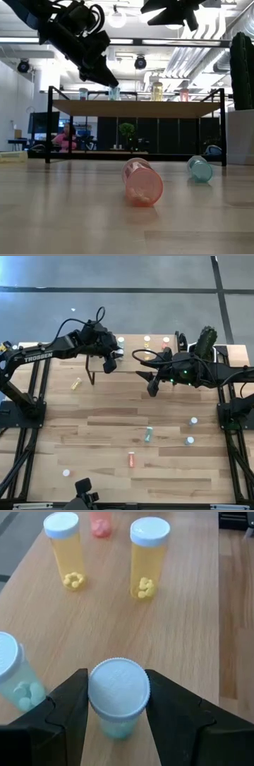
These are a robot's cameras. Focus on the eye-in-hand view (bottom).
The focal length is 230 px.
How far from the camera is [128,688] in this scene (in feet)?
0.311

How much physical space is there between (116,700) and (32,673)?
0.223 feet

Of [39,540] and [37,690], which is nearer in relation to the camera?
[37,690]

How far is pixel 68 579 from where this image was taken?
201mm

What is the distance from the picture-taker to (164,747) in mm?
84

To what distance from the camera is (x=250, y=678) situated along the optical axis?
32.7 centimetres

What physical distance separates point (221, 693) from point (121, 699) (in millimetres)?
257

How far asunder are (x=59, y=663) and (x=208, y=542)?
19.3cm

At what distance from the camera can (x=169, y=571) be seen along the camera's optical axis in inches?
8.76

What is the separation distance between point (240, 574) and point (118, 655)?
0.358 meters

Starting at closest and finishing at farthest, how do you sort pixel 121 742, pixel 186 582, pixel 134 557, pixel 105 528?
pixel 121 742 → pixel 134 557 → pixel 186 582 → pixel 105 528

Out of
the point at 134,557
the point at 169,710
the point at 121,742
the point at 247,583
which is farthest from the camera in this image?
the point at 247,583

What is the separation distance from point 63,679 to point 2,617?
8.3 cm

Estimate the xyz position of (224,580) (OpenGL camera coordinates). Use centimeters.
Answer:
(16.9, 10.2, -42.6)

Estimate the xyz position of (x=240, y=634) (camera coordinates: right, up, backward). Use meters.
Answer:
(0.167, 0.006, -0.364)

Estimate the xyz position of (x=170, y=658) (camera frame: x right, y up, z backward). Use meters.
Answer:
(0.031, -0.014, -0.172)

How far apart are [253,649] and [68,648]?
28.5cm

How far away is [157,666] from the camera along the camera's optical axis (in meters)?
0.169

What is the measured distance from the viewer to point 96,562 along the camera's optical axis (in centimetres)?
22.8

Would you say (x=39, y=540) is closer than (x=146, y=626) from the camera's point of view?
No

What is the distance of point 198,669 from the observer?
16.8 centimetres

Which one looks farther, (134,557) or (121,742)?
(134,557)

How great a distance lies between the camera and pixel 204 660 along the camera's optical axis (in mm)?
173
